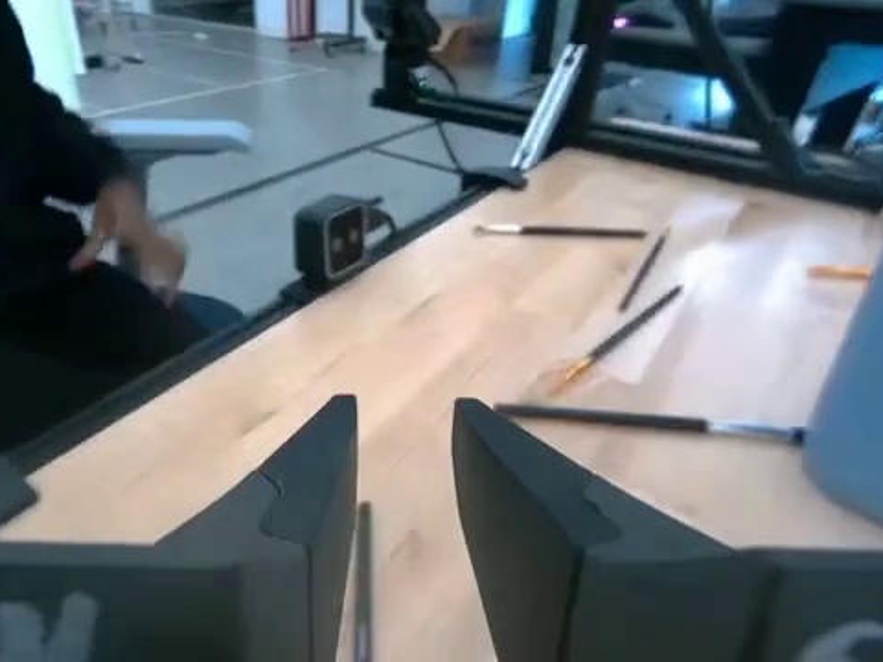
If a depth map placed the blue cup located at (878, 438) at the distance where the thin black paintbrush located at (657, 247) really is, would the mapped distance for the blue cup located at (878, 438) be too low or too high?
too high
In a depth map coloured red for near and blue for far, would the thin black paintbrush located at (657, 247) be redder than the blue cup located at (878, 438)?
no
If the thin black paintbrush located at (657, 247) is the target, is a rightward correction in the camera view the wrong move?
no
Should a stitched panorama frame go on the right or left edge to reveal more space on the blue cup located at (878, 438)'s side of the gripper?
right
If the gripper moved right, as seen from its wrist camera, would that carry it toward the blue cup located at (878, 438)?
yes
